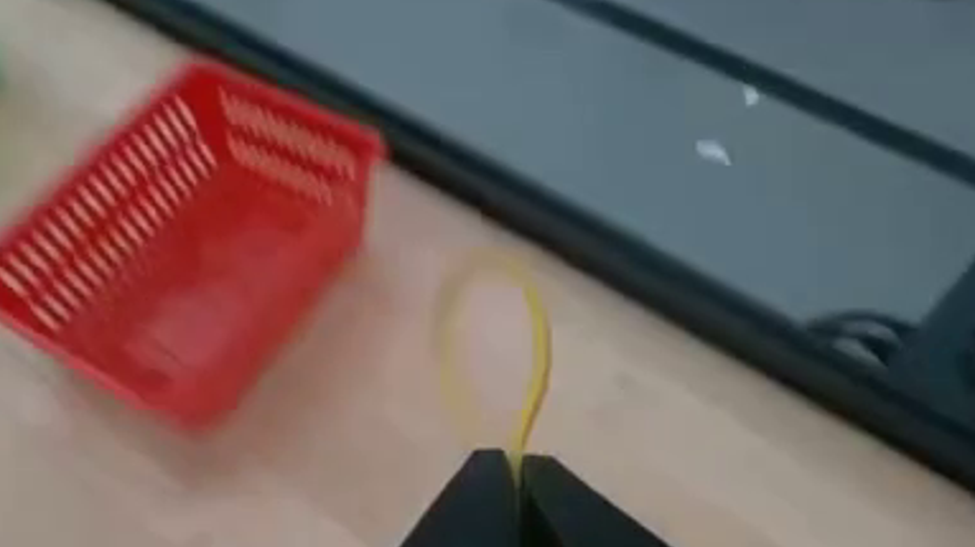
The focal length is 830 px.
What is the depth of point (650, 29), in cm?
163.5
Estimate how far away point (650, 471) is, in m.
0.331
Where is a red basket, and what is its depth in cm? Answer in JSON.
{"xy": [161, 270], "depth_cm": 38.7}
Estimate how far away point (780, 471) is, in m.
0.329
